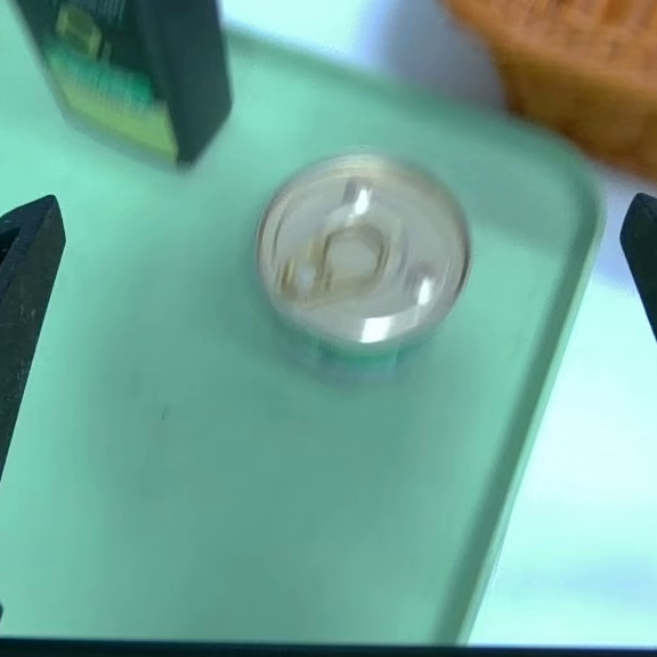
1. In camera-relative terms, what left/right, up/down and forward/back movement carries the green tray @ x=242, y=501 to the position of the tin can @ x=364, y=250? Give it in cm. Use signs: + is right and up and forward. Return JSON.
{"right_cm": 3.8, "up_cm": 7.8, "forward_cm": 0.2}
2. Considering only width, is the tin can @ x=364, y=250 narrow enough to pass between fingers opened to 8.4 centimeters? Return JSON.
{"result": true}
